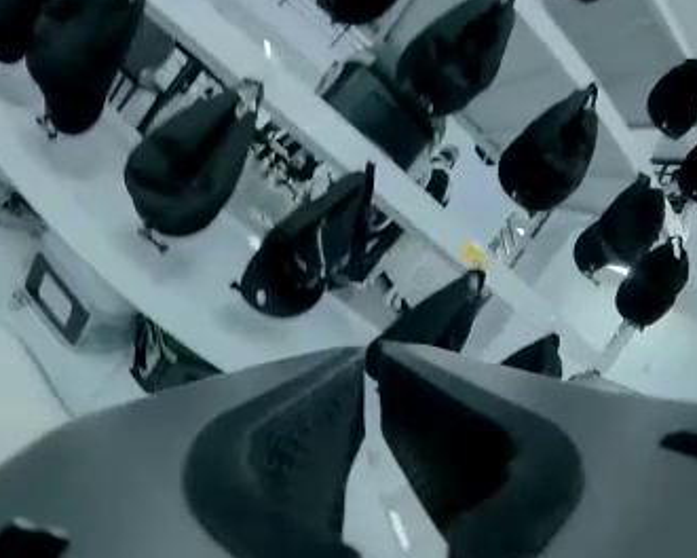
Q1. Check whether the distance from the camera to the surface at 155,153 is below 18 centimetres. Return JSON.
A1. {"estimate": false}

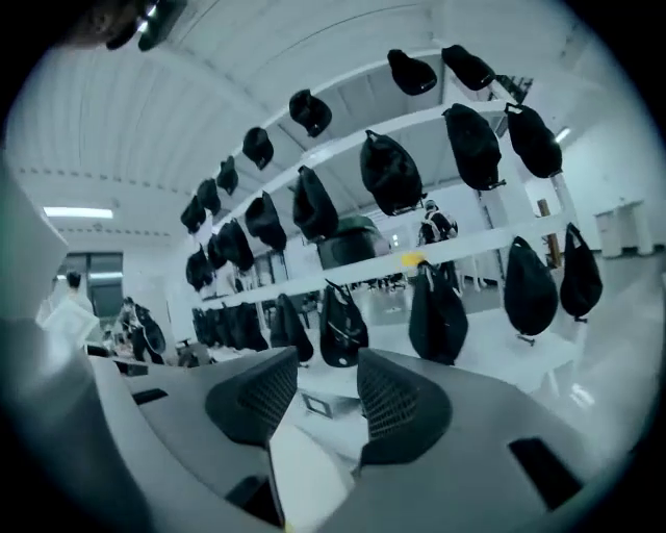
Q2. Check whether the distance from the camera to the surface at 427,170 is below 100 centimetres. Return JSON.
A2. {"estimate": true}

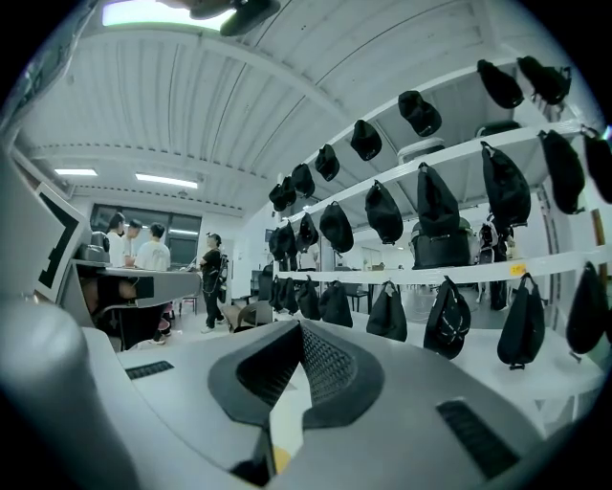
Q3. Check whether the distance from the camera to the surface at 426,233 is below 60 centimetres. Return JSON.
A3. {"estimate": true}

